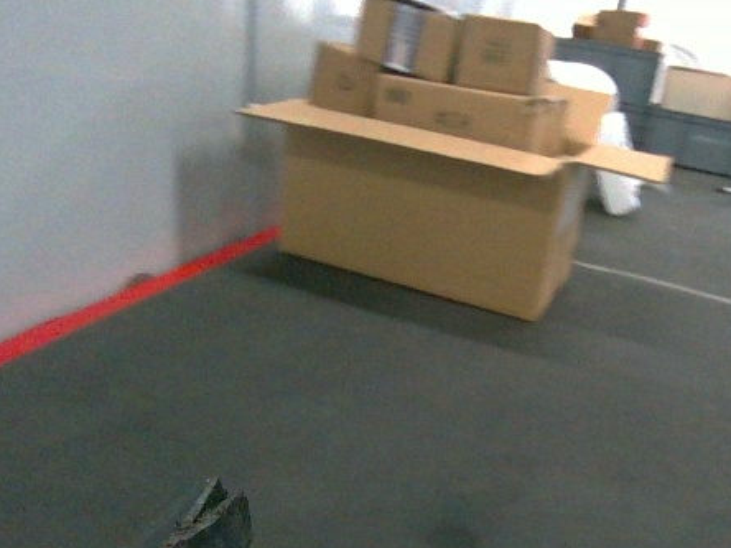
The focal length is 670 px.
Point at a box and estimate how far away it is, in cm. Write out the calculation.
Location: (502, 58)
Endpoints: (460, 49), (547, 61)
Size in the image = sqrt((547 - 460)**2 + (61 - 49)**2) = 88 px
Physical size ~ 13.3 cm
Distance = focal length * physical size / size in the image = 670 * 13.3 / 88 = 101.3 cm
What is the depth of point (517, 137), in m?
0.939
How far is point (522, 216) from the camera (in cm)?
95.5
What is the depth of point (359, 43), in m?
0.998
